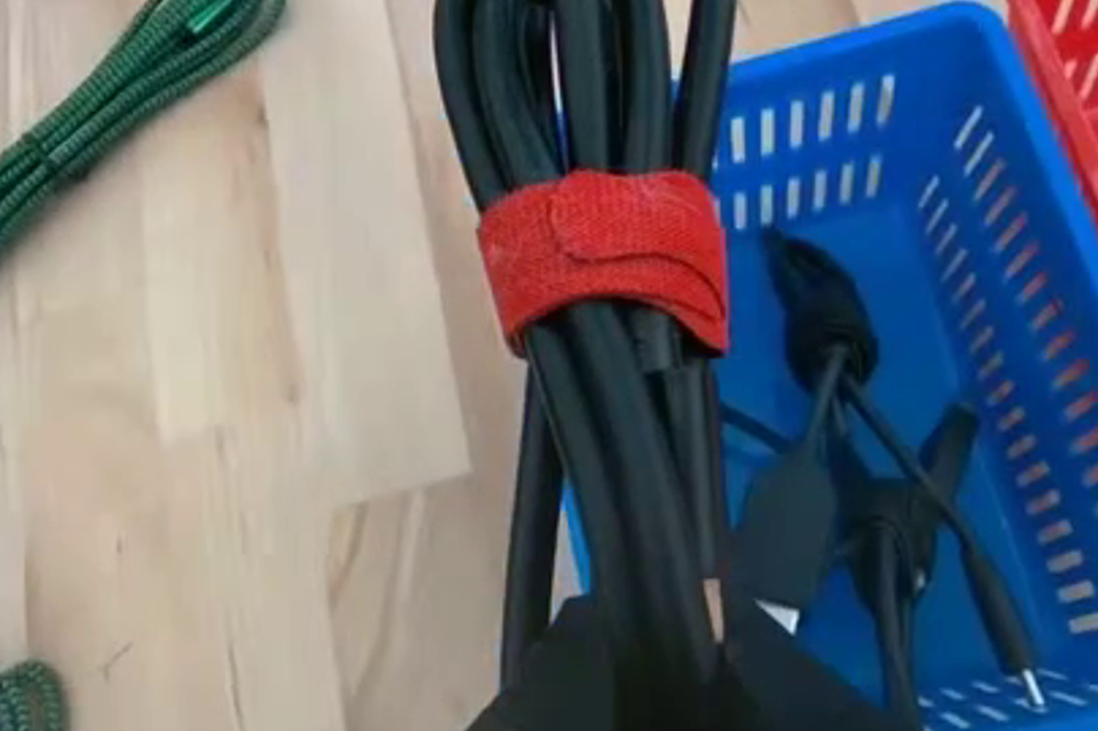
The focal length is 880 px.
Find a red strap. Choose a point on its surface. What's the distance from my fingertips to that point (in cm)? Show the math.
Where the fingertips would meet: at (645, 635), depth ≈ 10.9 cm
Red strap: at (604, 256), depth ≈ 8.8 cm
Ahead = object depth − fingertip depth = 8.8 − 10.9 = -2.1 cm
Right of the fingertips ≈ -0.6 cm
Down from the fingertips ≈ -4.1 cm
Total distance = √(ahead² + right² + down²) = √((-2.1)² + (-0.6)² + (-4.1)²) = 4.6 cm
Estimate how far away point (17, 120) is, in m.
0.303
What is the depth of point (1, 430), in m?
0.272
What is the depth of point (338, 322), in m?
0.261
